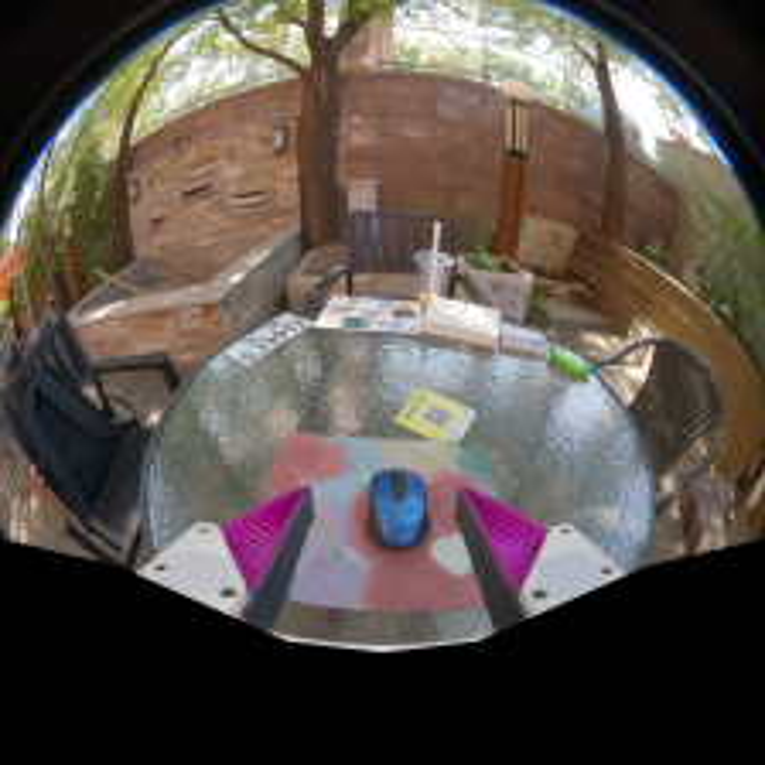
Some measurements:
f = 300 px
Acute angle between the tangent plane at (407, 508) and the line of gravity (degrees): 83 degrees
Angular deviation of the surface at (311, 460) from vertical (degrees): 88 degrees
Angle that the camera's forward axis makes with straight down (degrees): 50 degrees
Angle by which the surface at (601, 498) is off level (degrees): 0 degrees
